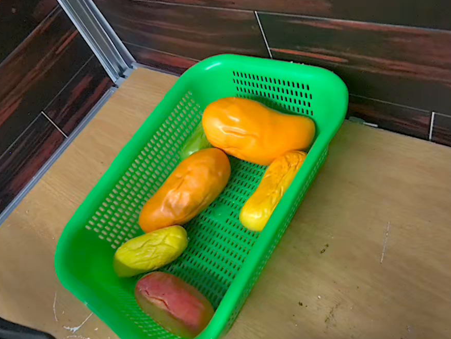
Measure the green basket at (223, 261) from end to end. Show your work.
Real span ≈ 37.1 cm
Edge pixels: (116, 333), (270, 60)
Span in the image = sqrt((270 - 116)^2 + (333 - 60)^2) = 313 px
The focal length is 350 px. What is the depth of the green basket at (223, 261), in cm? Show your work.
Depth = focal length * real span / span in the image = 350 * 37.1 / 313 = 41.5 cm
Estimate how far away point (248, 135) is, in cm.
45.6
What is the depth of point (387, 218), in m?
0.412
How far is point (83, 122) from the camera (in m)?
0.831
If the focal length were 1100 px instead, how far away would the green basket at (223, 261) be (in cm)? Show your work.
Depth = focal length * real span / span in the image = 1100 * 37.1 / 313 = 130.4 cm
